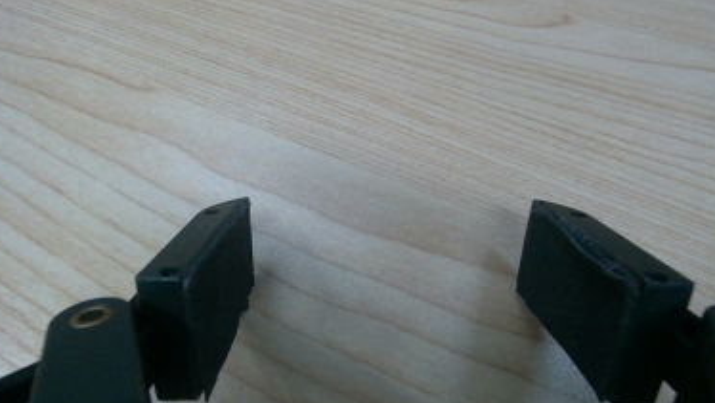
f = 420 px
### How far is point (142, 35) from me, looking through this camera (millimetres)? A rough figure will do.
150 millimetres

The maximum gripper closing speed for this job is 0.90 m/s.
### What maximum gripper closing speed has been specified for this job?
The specified maximum gripper closing speed is 0.90 m/s.

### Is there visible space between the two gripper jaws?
Yes, they are apart.

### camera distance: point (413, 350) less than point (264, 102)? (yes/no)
yes

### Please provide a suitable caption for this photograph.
Two black gripper jaws are held open above a pale wood-grain surface.

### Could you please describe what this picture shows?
The picture shows a light wood-grain surface with no loose objects on it, with a dark gripper jaw at the lower left and another at the lower right.

